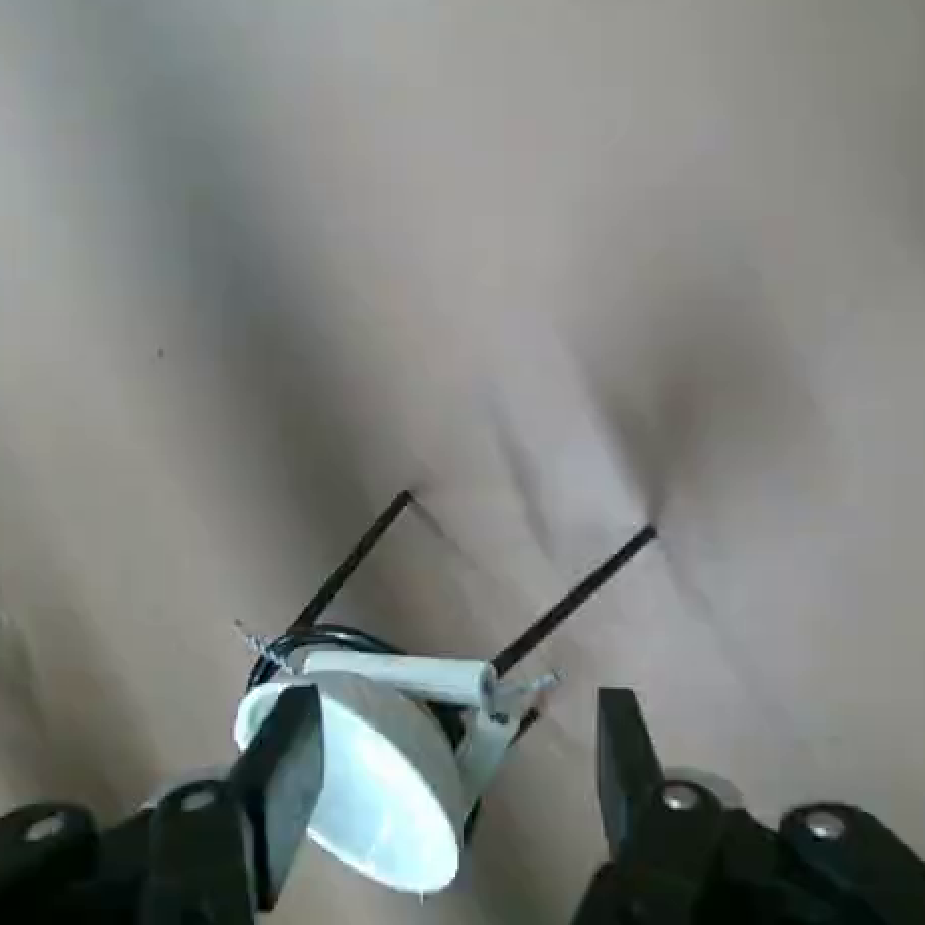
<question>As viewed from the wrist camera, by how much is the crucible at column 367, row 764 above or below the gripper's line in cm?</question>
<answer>2.1 down</answer>
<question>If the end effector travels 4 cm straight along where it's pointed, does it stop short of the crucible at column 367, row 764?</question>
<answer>No.</answer>
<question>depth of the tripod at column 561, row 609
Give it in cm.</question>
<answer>27.9</answer>
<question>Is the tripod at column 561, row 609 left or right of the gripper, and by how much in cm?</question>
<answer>2.8 to the right</answer>
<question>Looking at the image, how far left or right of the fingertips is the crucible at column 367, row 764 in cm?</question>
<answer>2.3 to the left</answer>
